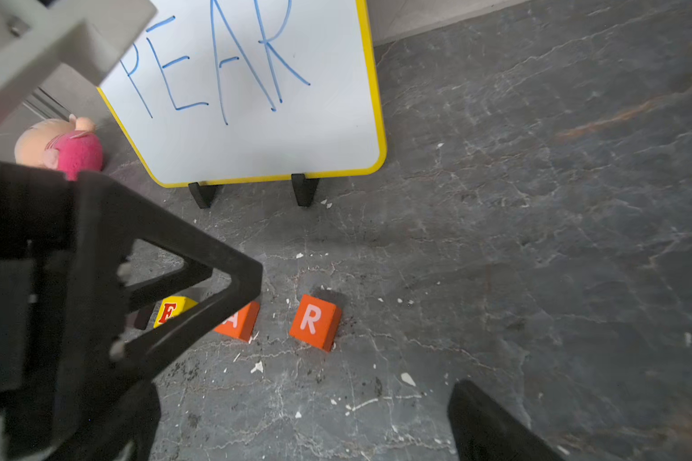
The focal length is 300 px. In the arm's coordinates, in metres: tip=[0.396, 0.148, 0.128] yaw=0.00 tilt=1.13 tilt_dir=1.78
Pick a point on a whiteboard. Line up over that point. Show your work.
Whiteboard: pixel (232, 104)
Where the gripper would land: (387, 420)
Gap right in the image ≈ -0.086 m
Gap up in the image ≈ 0.220 m
Image right, in the arm's axes = (cos(yaw), sin(yaw)) = (cos(0.00), sin(0.00)) = (1.000, 0.000)
Image up, in the arm's axes = (-sin(yaw), cos(yaw)) = (0.000, 1.000)
Move = gap right * image right + gap up * image up = -0.086 * (1.000, 0.000) + 0.220 * (0.000, 1.000) = (-0.086, 0.220) m
Goal = tip + move = (0.396, 0.148) + (-0.086, 0.220) = (0.310, 0.368) m
Distance to move = sqrt((-0.086)^2 + 0.220^2) = 0.236 m
Lined up to begin with (within 0.02 m)? 0.236 >= 0.02, so no
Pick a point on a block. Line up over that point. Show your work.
Block: pixel (319, 314)
Where the gripper would land: (387, 420)
Gap right in the image ≈ -0.037 m
Gap up in the image ≈ 0.060 m
Image right, in the arm's axes = (cos(yaw), sin(yaw)) = (cos(0.00), sin(0.00)) = (1.000, 0.000)
Image up, in the arm's axes = (-sin(yaw), cos(yaw)) = (0.000, 1.000)
Move = gap right * image right + gap up * image up = -0.037 * (1.000, 0.000) + 0.060 * (0.000, 1.000) = (-0.037, 0.060) m
Goal = tip + move = (0.396, 0.148) + (-0.037, 0.060) = (0.359, 0.208) m
Distance to move = sqrt((-0.037)^2 + 0.060^2) = 0.070 m
Lined up to begin with (within 0.02 m)? 0.070 >= 0.02, so no
